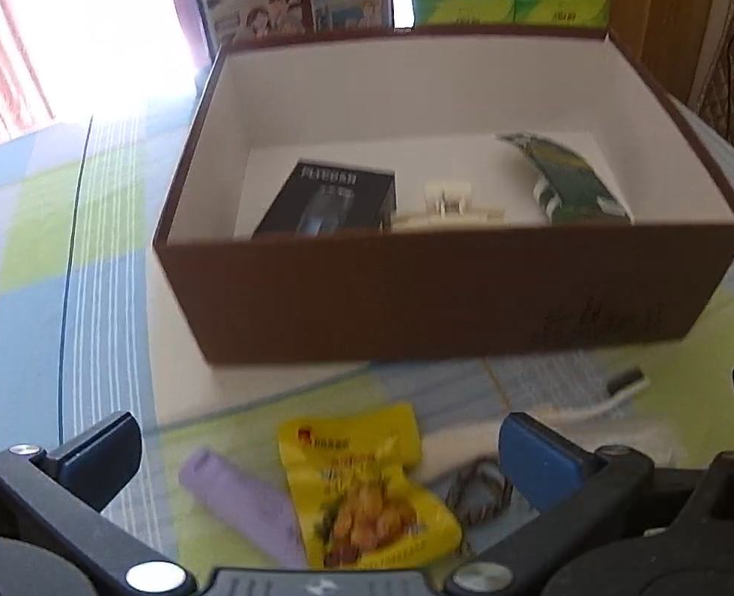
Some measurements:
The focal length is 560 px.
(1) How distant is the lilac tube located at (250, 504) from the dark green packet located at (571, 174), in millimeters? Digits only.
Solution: 338
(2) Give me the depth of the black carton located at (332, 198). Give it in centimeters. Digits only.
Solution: 39
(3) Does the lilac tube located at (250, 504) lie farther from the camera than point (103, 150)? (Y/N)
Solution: N
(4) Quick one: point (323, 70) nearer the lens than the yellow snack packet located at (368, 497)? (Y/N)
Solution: N
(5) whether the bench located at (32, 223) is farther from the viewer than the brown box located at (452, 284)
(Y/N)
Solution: Y
